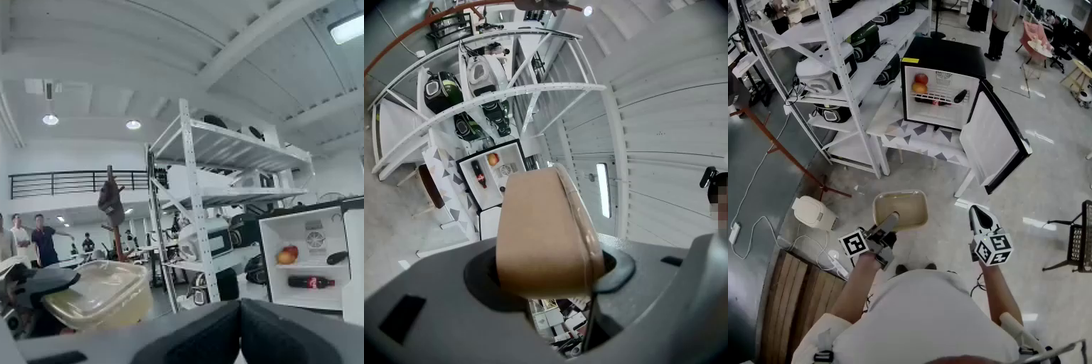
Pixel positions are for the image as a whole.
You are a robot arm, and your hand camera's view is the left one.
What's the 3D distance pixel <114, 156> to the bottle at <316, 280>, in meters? 6.485 meters
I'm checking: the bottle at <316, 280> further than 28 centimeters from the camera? yes
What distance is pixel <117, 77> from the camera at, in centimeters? 165.9 centimeters
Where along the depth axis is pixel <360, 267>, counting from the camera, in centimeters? 28.5 centimeters
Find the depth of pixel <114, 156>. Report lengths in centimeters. 622.7 centimeters
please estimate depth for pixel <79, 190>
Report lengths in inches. 239.9 inches
